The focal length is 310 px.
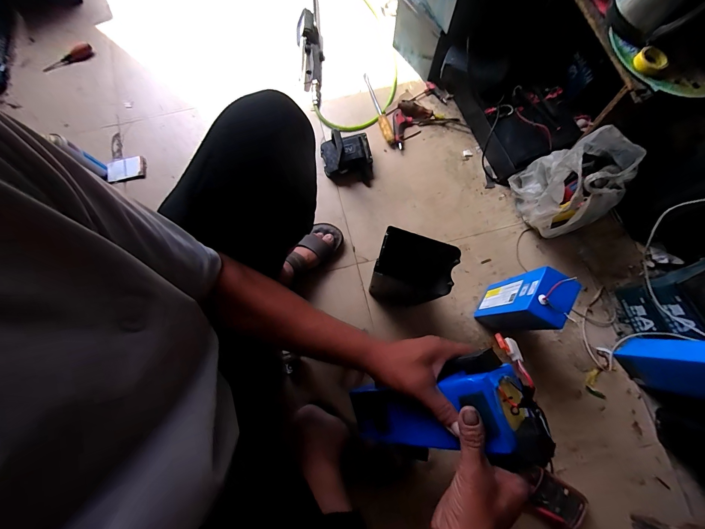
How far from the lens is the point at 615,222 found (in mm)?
872

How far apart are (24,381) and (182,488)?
11.1 cm

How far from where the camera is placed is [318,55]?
0.946 metres

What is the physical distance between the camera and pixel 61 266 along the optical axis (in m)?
0.186

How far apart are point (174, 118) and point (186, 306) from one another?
883 mm

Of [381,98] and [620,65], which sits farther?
[381,98]

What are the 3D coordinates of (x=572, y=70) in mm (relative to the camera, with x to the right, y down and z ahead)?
(586, -516, 819)

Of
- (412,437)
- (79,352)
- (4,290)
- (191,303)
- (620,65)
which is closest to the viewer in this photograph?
(4,290)

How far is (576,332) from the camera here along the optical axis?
2.601 ft

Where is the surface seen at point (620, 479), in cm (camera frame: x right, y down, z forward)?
(62.9, 50.5, 72.0)

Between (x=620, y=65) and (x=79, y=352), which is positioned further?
(x=620, y=65)

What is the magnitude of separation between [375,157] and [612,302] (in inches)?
29.37

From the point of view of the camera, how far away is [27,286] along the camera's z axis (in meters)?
0.170

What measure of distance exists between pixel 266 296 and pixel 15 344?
0.757 feet

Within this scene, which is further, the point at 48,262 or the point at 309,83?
the point at 309,83

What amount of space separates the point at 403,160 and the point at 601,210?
1.701 ft

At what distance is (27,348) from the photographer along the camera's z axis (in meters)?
0.162

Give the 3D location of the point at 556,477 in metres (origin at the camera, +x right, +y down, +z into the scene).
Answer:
(0.464, 0.484, 0.698)

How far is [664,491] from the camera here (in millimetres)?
719

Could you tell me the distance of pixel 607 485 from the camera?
0.718 meters

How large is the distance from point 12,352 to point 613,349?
3.477 ft

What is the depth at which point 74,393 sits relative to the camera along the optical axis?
0.172 meters

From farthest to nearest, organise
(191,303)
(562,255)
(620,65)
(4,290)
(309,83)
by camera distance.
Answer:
(309,83)
(562,255)
(620,65)
(191,303)
(4,290)
